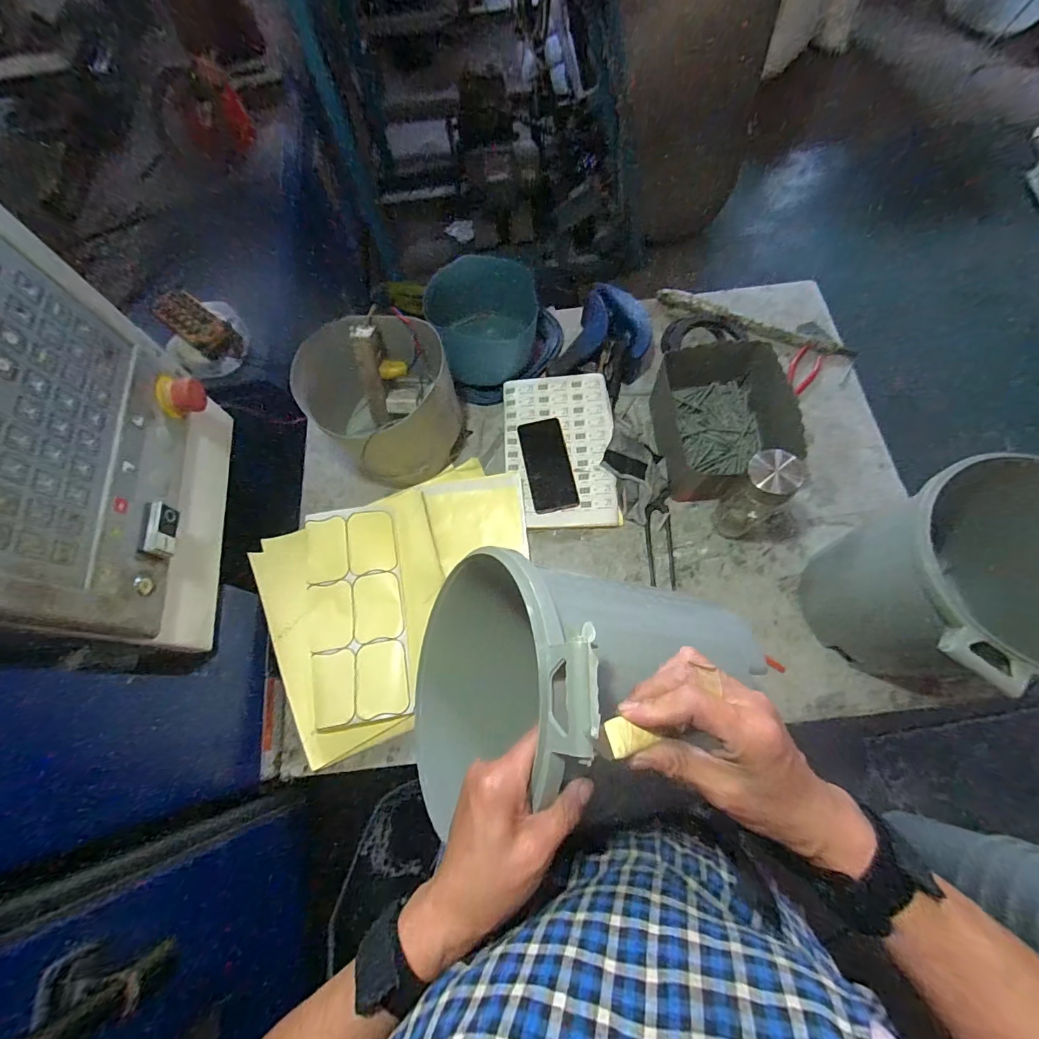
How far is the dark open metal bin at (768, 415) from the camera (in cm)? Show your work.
Edge pixels: (721, 341), (721, 498)
True size parallel to the image plane ≈ 26.9 cm
Size in the image = 498 - 341 = 157 px
Focal length ≈ 450 px
Distance = focal length × true size / size in the image = 450 × 26.9 / 157 = 77.1 cm
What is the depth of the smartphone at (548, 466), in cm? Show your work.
Edge pixels: (537, 420), (558, 511)
True size parallel to the image plane ≈ 16.2 cm
Size in the image = √((558 - 537)² + (511 - 420)²) = 93 px
Distance = focal length × true size / size in the image = 450 × 16.2 / 93 = 78.4 cm
